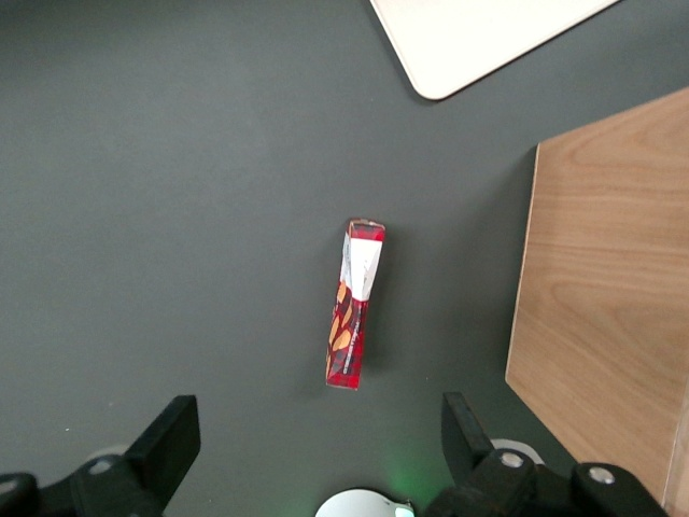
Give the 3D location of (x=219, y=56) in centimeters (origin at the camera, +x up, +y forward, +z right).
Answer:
(28.4, 56.8, -17.6)

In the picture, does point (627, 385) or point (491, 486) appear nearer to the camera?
point (491, 486)

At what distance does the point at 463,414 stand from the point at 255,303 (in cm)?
52.4

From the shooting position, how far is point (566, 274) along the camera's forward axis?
477 mm

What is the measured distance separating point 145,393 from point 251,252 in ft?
0.92

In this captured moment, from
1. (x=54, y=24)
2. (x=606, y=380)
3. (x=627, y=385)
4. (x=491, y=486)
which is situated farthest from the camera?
(x=54, y=24)

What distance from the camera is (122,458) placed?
10.8 centimetres

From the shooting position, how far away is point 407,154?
0.59 meters

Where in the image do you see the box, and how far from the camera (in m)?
(604,312), 0.402 m

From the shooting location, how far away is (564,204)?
1.629ft

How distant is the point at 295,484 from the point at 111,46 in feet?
2.30

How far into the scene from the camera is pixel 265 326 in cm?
62.8

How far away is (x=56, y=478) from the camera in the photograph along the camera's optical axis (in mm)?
668

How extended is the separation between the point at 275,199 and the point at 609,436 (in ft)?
1.57

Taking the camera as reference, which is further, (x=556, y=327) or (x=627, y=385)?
(x=556, y=327)

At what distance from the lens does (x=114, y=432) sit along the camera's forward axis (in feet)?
2.15

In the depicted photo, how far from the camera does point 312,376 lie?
64.0 cm

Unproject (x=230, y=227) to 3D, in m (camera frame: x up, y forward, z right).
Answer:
(0.052, 0.604, -0.169)
